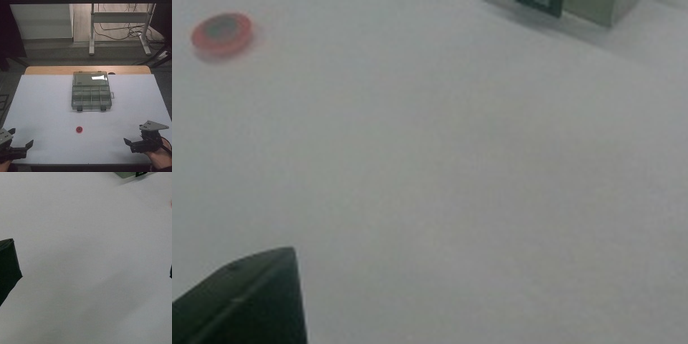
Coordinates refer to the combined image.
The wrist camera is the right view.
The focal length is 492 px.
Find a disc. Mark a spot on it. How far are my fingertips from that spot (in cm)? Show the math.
Where the fingertips would meet: pixel (534, 270), depth ≈ 11.2 cm
Disc: pixel (220, 34), depth ≈ 23.8 cm
Forward = object depth - fingertip depth = 23.8 - 11.2 = 12.6 cm
Right of the fingertips ≈ -14.4 cm
Down from the fingertips ≈ -10.9 cm
Distance = sqrt(forward^2 + right^2 + down^2) = sqrt(12.6^2 + (-14.4)^2 + (-10.9)^2) = 22.0 cm
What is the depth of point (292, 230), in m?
0.19
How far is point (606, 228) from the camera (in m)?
0.18
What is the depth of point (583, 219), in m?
0.18
